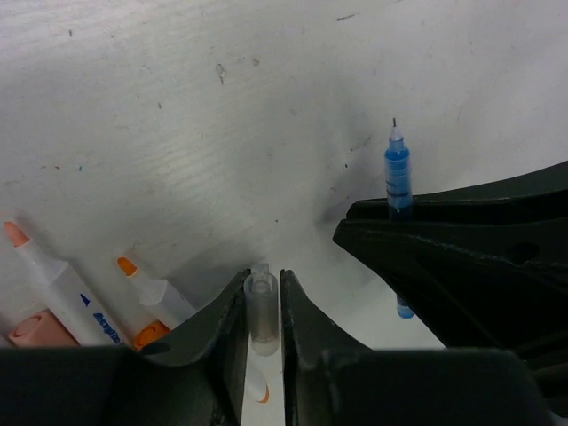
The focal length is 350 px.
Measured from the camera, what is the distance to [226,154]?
13.9cm

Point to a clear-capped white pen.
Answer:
[262,311]

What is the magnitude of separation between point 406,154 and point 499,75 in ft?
0.497

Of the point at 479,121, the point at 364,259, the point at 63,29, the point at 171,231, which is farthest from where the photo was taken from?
the point at 479,121

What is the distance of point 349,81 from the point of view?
160 millimetres

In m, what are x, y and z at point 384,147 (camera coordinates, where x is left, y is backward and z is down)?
(-0.051, -0.186, -0.037)

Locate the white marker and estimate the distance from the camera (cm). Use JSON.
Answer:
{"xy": [63, 289], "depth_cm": 11.6}

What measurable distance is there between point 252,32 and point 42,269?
11.1 cm

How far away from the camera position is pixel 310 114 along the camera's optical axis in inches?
6.07

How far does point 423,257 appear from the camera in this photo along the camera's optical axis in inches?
5.31

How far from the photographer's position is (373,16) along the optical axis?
0.513ft

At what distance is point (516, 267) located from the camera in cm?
10.9

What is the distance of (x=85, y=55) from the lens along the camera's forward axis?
10.4 cm

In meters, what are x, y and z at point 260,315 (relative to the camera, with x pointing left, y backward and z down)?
(0.010, -0.118, 0.034)

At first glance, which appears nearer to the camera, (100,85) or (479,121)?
(100,85)

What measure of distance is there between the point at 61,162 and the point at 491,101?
24.5 centimetres

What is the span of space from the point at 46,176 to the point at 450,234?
13.6 centimetres

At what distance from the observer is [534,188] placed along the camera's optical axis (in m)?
0.118

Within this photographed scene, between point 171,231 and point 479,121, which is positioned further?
point 479,121
